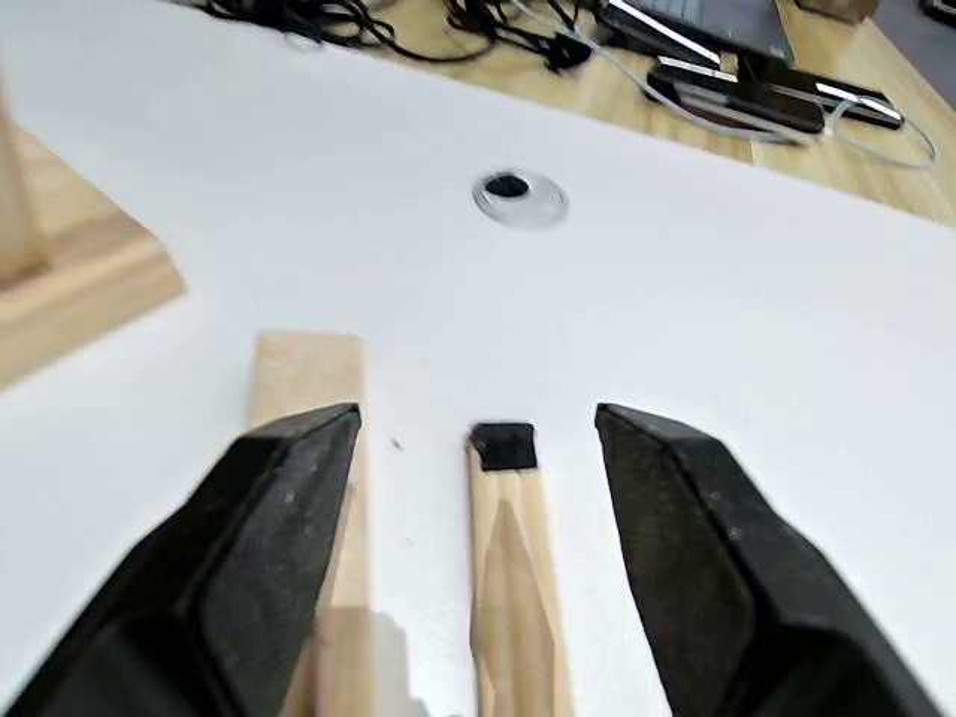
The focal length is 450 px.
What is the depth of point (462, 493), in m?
0.162
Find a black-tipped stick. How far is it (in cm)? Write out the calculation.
Position in the image: (516, 568)
Endpoints: (473, 576), (554, 567)
Apparent span = √((554 − 473)² + (576 − 567)²) = 81 px
True span ≈ 2.7 cm
Depth = focal length × true span / apparent span = 450 × 2.7 / 81 = 15.0 cm
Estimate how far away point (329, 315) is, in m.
0.198
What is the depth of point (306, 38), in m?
0.340
